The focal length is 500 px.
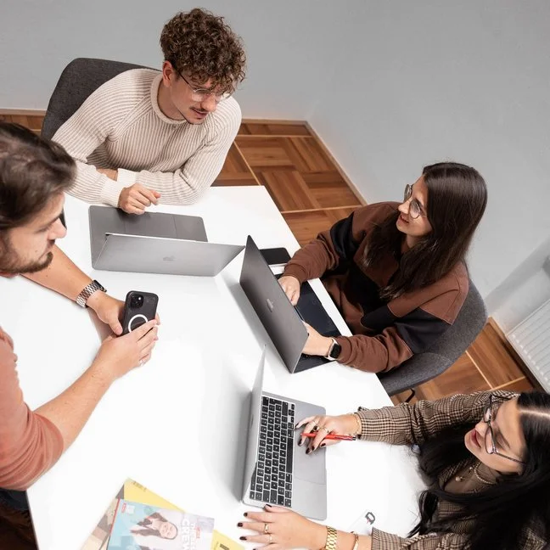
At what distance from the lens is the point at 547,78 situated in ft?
7.70

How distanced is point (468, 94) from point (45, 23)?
2178 millimetres

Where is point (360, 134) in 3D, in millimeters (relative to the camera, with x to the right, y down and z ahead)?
(573, -944, 3393)

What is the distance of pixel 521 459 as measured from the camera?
3.77 ft

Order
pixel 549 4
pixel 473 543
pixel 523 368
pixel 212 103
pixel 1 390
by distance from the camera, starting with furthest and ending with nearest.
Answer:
pixel 523 368
pixel 549 4
pixel 212 103
pixel 473 543
pixel 1 390

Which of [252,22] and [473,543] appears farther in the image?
[252,22]

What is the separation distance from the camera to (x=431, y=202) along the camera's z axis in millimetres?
1465

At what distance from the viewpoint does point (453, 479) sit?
4.29ft

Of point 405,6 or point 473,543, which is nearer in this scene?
point 473,543

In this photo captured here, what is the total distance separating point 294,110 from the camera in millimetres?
3658

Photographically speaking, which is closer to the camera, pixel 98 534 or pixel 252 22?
pixel 98 534

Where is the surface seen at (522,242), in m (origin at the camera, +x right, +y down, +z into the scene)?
(1.26, -0.17, 2.57)

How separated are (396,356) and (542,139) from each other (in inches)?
61.1

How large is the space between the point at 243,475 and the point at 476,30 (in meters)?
2.52

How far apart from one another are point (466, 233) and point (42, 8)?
2.23m

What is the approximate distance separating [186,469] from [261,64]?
9.04 ft

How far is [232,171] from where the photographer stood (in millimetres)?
3141

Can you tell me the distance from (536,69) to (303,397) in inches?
79.8

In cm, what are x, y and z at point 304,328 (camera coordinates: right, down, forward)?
(7, 13, 123)

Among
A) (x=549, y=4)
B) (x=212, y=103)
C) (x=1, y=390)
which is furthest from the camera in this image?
(x=549, y=4)

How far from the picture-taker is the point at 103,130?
156 centimetres

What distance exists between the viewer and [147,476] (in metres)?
1.05

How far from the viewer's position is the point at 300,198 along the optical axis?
3238 millimetres
